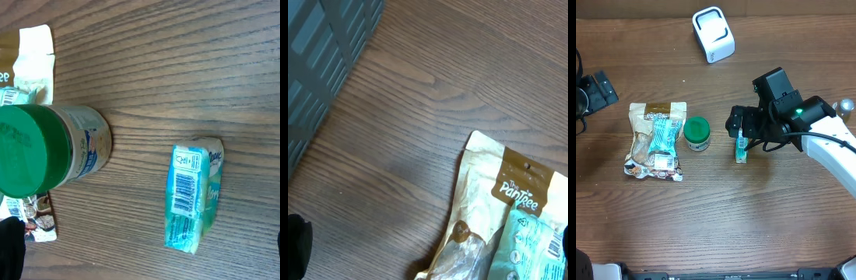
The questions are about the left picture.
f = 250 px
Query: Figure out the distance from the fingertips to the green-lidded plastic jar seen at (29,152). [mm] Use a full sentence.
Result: From the fingertips, the distance to the green-lidded plastic jar seen at (29,152) comes to 116 mm.
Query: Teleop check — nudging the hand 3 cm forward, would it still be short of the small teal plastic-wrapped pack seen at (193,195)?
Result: yes
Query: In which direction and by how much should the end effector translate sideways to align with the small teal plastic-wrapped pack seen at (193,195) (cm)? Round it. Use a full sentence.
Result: The side-to-side move that centers the gripper on the small teal plastic-wrapped pack seen at (193,195) is 2 cm right.
